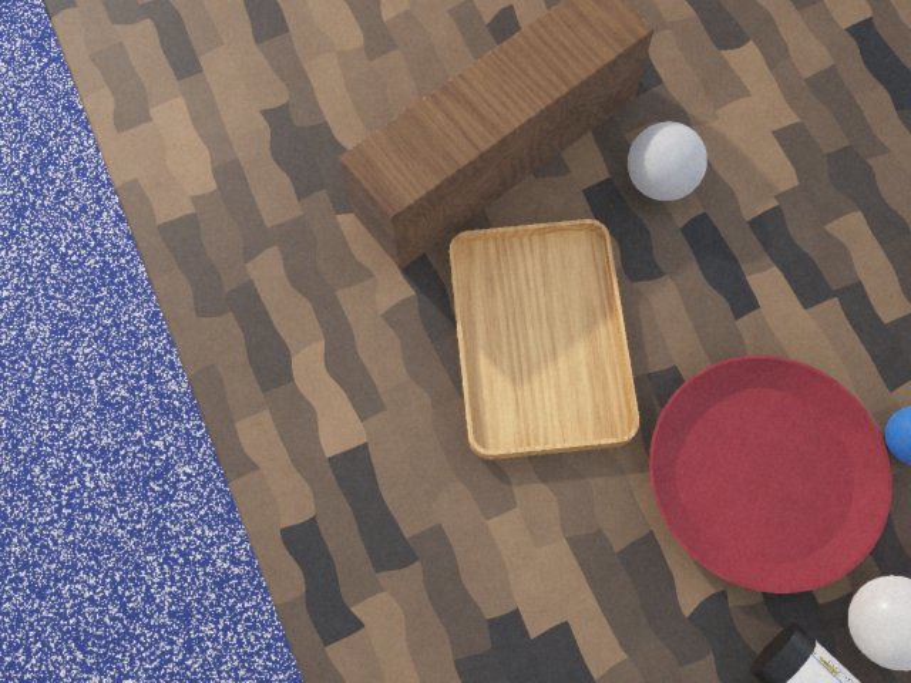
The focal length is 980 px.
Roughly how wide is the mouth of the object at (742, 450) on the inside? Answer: ~15.6 cm
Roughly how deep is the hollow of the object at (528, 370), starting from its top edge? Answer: ~1.3 cm
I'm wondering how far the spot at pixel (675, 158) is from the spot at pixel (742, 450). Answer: ~20.7 cm
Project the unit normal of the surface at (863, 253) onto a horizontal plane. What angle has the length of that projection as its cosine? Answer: ~90°
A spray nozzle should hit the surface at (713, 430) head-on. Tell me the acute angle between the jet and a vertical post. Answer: ~0°
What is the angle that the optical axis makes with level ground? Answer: ~72°
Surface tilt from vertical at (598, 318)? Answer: ~90°
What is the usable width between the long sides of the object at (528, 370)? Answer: ~11.1 cm
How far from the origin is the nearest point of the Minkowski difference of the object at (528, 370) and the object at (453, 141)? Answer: ~1.0 cm
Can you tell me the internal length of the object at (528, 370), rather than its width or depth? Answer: ~16.0 cm
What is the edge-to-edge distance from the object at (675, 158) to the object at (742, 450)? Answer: ~12.3 cm
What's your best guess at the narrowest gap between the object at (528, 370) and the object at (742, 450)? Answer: ~1.1 cm
